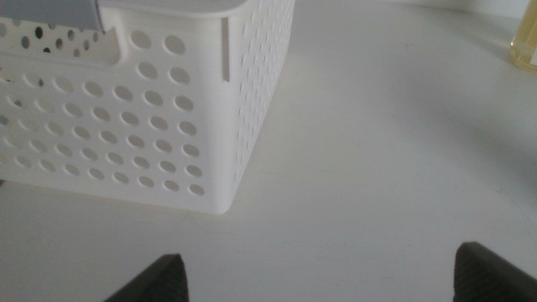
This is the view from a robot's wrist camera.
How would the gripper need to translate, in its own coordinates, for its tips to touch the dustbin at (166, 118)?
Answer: 7.9cm left, 1.0cm up and 12.2cm forward
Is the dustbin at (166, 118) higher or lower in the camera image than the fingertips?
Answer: higher
